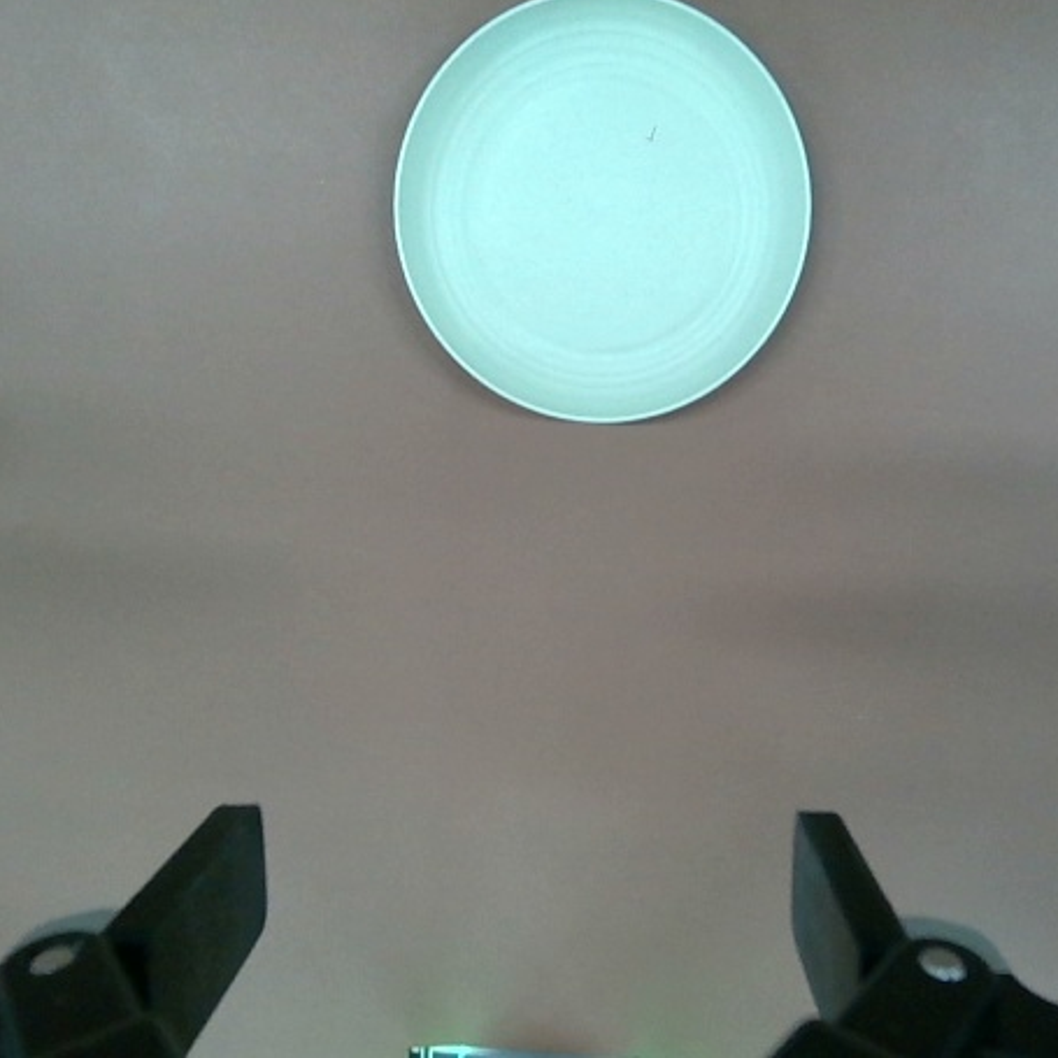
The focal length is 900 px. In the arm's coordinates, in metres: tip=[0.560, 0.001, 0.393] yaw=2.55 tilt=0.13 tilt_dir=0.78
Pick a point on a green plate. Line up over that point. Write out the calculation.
Green plate: at (603, 196)
Going straight down, the gripper lands at: (588, 443)
Error right in the picture ≈ 0.011 m
Error up in the picture ≈ 0.141 m
Picture right, in the arm's axes = (cos(yaw), sin(yaw)) = (cos(2.55), sin(2.55)) = (-0.830, 0.558)
Picture up, in the arm's axes = (-sin(yaw), cos(yaw)) = (-0.558, -0.830)
Move = error right × picture right + error up × picture up = 0.011 × (-0.830, 0.558) + 0.141 × (-0.558, -0.830) = (-0.088, -0.111) m
Goal = tip + move = (0.560, 0.001) + (-0.088, -0.111) = (0.472, -0.110) m
Distance to move = √((-0.088)² + (-0.111)²) = 0.142 m
Lined up before the move (within 0.02 m)? 0.142 ≥ 0.02, so no
